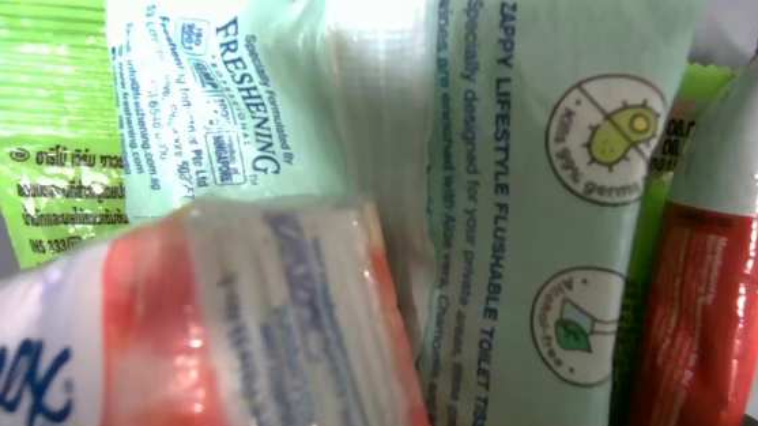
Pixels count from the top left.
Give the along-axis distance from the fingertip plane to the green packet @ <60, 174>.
about 0.6 in
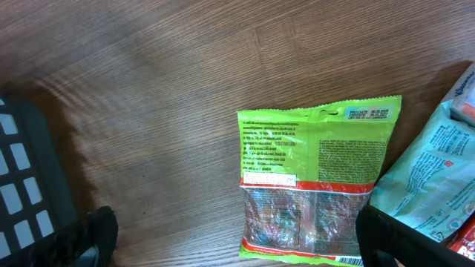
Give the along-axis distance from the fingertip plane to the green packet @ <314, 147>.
about 4.8 in
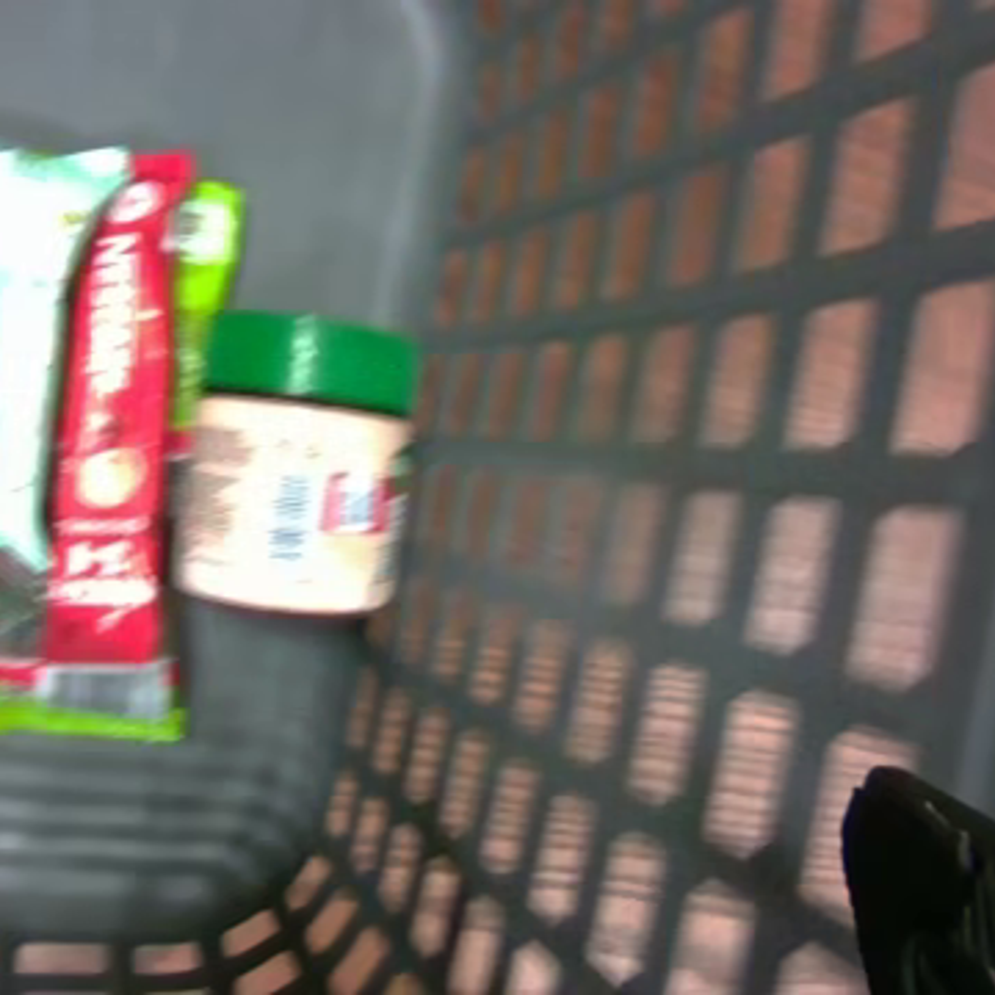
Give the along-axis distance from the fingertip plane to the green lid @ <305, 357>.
about 6.6 in
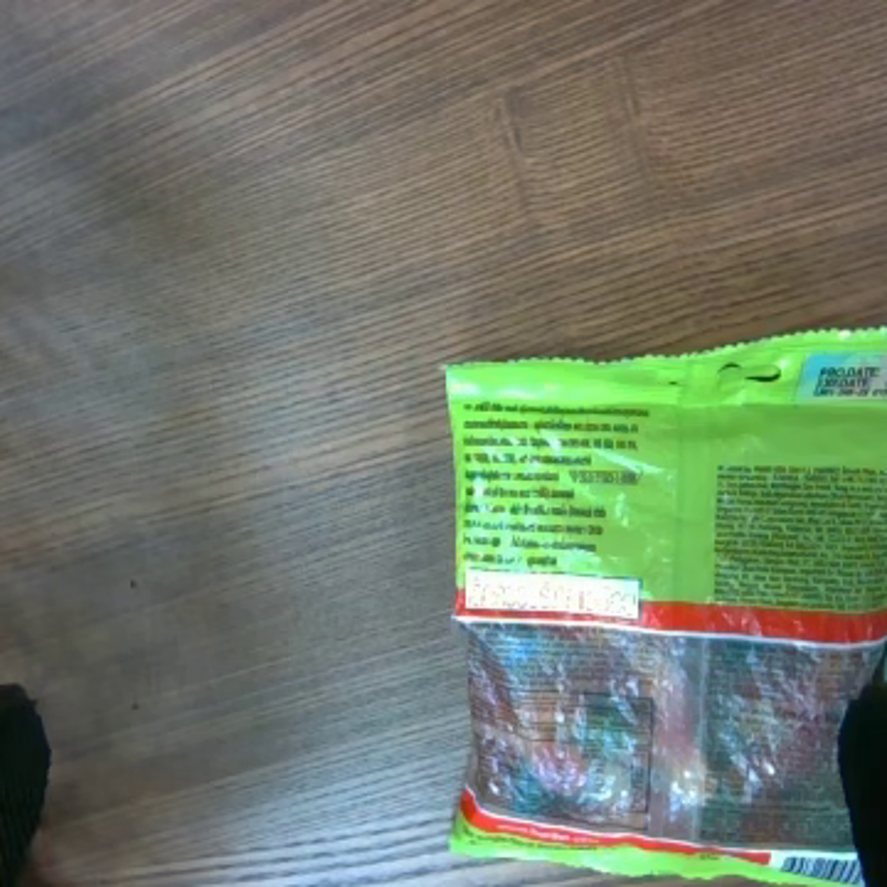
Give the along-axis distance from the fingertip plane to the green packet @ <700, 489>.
about 4.7 in
